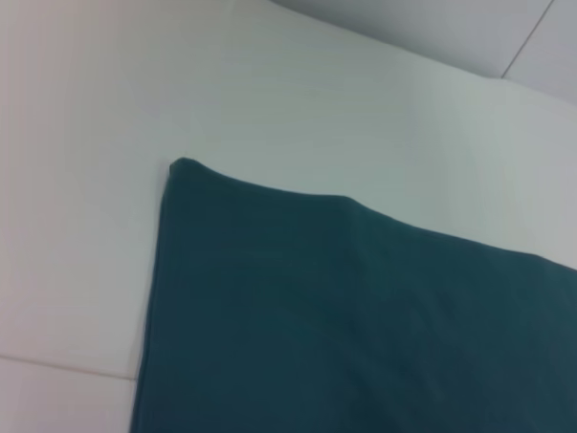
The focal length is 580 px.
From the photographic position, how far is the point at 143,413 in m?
0.277

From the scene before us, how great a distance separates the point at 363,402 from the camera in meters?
0.329

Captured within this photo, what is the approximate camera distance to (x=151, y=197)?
39.2cm

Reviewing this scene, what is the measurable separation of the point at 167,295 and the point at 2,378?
9.6cm

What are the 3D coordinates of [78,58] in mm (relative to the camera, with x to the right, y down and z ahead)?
(-174, -132, 485)

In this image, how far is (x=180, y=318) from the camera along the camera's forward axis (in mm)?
325

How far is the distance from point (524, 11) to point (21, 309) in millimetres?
707

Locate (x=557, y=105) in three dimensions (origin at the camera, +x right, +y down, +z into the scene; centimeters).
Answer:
(37.1, -15.4, 82.2)

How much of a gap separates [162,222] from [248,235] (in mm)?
59

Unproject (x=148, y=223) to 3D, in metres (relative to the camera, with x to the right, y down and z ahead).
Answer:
(-0.090, 0.004, 0.373)

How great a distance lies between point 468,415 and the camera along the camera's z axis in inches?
13.81

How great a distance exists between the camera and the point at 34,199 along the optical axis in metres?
0.353

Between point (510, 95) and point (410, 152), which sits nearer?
point (410, 152)

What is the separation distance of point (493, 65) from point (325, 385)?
62.2 cm

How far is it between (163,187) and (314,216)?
0.371ft

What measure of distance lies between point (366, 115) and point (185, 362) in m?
0.371

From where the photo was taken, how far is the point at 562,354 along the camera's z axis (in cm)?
42.5

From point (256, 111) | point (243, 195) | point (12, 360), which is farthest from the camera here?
point (256, 111)

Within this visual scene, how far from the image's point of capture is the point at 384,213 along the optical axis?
476mm

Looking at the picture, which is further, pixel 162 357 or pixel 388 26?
pixel 388 26

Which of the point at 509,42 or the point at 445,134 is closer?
the point at 445,134

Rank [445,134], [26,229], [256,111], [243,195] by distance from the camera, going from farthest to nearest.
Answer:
[445,134], [256,111], [243,195], [26,229]

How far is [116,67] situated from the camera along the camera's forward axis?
497 mm
